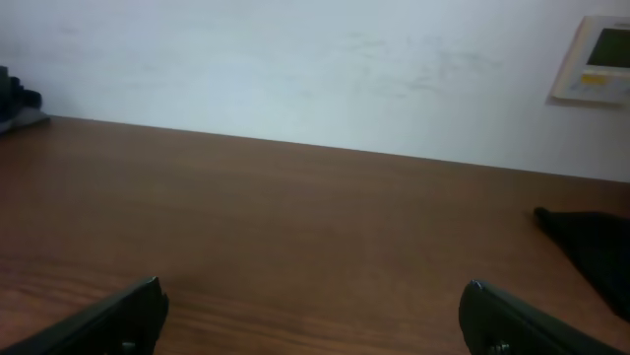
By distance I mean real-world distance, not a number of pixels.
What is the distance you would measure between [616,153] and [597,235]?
27.0 cm

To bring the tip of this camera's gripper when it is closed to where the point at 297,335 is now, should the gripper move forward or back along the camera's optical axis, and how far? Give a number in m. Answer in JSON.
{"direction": "forward", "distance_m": 0.178}

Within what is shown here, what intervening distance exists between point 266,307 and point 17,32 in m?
0.716

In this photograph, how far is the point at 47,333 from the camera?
0.060m

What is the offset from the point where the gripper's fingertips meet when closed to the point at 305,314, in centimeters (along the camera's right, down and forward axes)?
(-0.6, 9.1, 19.8)

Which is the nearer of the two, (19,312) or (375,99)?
(19,312)

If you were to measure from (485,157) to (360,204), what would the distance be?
0.308 meters

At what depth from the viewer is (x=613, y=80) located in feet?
1.684

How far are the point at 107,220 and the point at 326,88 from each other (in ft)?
1.308

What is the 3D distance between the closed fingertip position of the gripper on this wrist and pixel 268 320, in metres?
0.214

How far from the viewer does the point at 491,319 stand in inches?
3.13

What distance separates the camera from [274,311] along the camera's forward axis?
0.292 meters

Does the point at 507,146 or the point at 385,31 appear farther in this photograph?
the point at 507,146

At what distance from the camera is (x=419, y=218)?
1.446 ft

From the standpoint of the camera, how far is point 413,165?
0.586m

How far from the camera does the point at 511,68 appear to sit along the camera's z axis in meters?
0.529

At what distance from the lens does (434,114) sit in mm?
580

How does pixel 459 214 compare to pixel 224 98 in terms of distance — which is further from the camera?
pixel 224 98

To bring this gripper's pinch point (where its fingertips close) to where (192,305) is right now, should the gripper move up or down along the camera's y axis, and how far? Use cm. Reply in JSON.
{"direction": "down", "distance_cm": 8.3}

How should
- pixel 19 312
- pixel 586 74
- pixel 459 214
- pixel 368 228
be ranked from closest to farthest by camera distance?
1. pixel 19 312
2. pixel 368 228
3. pixel 459 214
4. pixel 586 74

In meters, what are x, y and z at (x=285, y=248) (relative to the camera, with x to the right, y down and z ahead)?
(-0.030, 0.083, 0.367)

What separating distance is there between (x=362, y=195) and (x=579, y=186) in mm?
406

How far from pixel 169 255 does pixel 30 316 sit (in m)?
0.119

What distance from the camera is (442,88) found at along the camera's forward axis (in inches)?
21.91

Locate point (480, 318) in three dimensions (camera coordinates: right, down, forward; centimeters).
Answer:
(4.5, 3.8, 8.5)

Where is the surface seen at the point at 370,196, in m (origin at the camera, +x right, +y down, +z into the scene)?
(0.088, 0.030, 0.481)

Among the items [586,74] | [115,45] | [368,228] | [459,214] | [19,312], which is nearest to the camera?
[19,312]
